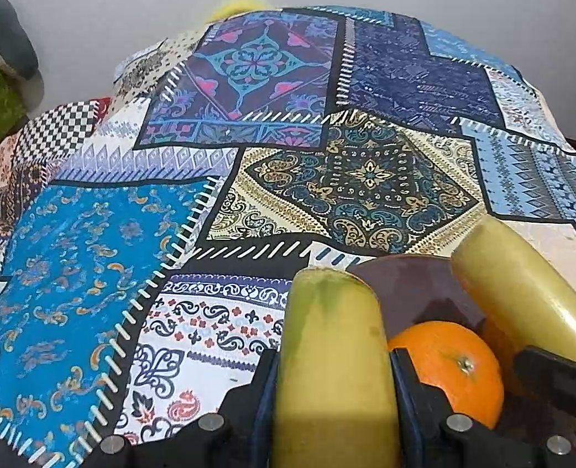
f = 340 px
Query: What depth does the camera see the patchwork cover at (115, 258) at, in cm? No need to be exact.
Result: approximately 23 cm
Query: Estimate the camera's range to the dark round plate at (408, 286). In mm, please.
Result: approximately 191 mm
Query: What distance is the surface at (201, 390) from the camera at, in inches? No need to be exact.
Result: approximately 6 in
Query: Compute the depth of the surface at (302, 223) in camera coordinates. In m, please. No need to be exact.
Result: approximately 0.23 m
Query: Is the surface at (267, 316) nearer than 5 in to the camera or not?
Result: nope
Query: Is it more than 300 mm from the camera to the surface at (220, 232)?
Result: nope
